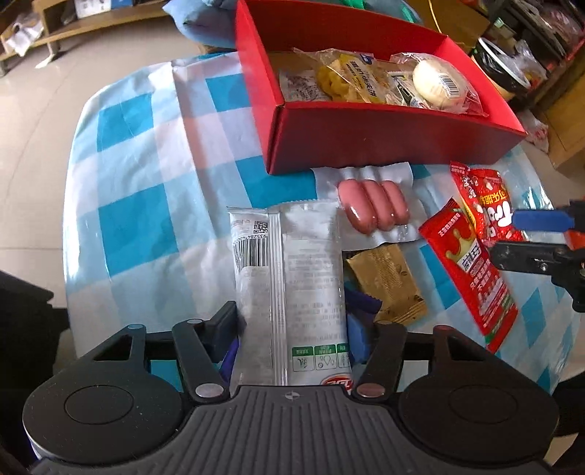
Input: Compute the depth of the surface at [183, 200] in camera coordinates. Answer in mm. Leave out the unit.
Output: 177
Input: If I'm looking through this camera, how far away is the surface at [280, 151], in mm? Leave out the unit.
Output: 168
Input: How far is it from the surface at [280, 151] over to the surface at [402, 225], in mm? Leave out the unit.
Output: 104
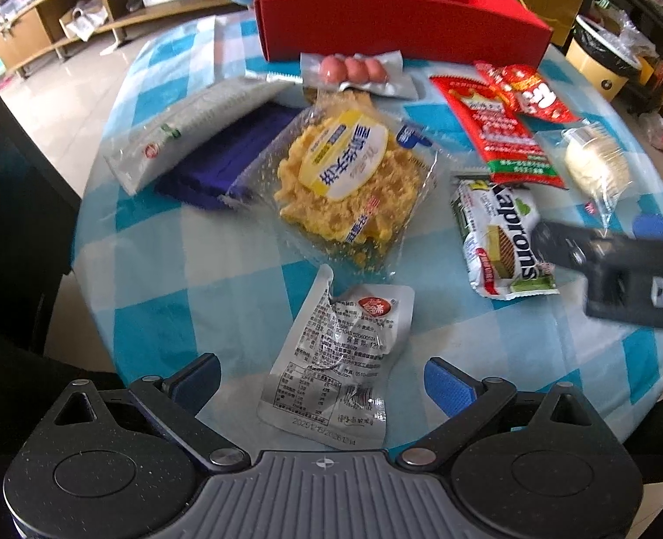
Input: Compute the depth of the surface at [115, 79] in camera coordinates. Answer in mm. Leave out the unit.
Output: 709
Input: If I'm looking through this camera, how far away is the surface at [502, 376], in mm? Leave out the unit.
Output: 160
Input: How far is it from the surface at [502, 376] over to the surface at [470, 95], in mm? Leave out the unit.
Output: 212
